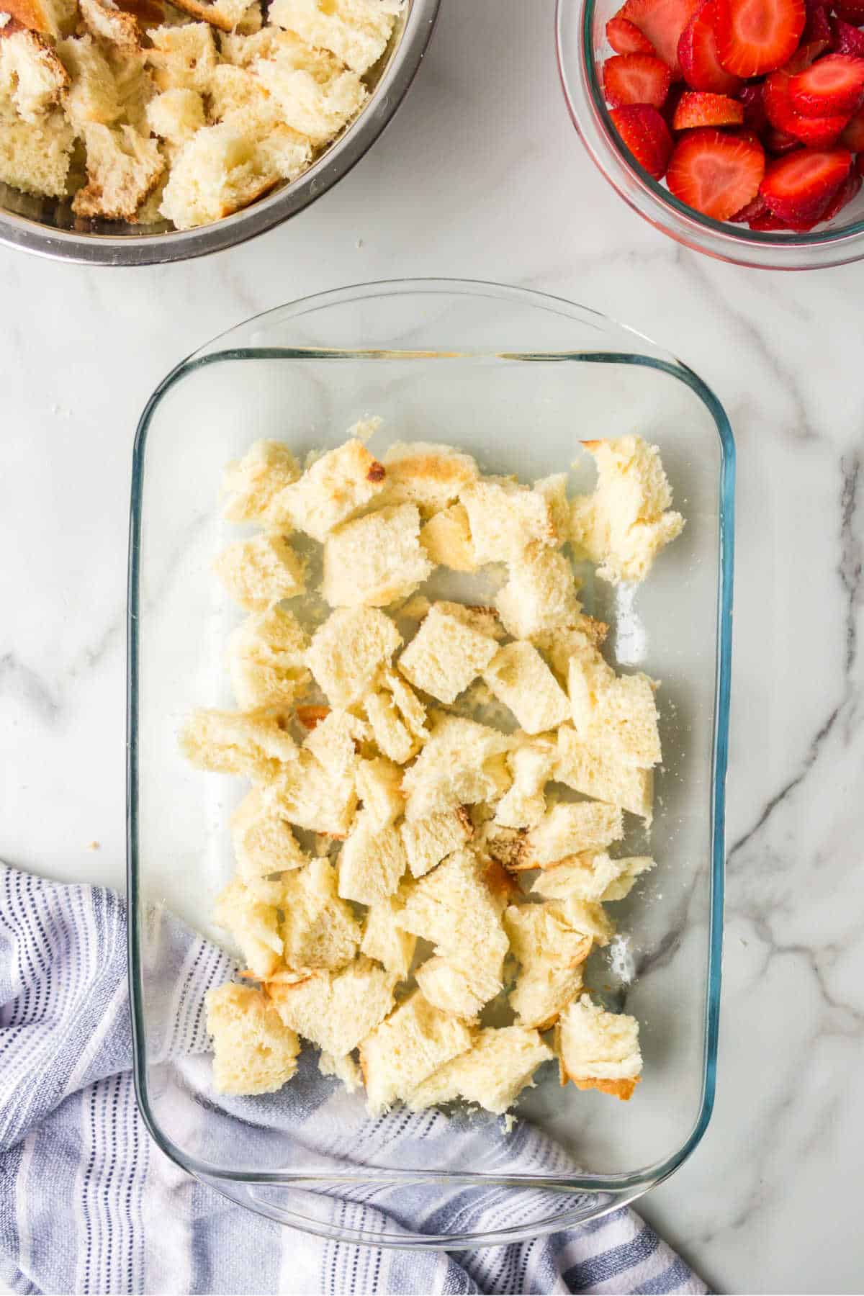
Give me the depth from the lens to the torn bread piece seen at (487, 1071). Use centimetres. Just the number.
60.8
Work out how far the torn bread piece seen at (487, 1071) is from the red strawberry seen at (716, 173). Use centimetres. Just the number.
36.7
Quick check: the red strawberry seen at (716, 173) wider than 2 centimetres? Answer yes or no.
Yes.
